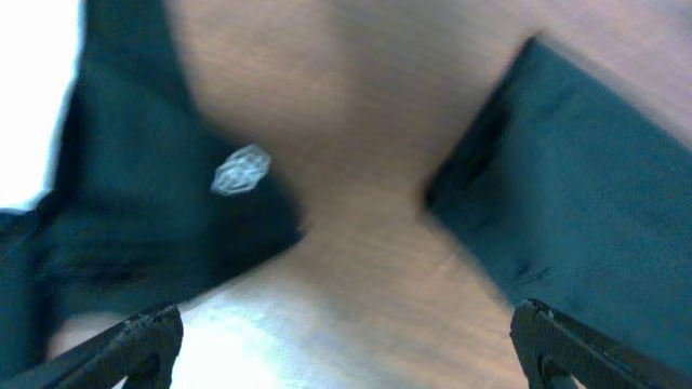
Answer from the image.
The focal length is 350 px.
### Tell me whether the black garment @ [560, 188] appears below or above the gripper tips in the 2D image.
above

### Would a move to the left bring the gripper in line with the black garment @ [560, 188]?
no

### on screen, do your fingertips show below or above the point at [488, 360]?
above

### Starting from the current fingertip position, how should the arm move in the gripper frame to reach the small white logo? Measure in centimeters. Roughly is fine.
left: 5, up: 1, forward: 8

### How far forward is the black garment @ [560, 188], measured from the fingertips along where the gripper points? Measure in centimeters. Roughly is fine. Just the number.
10

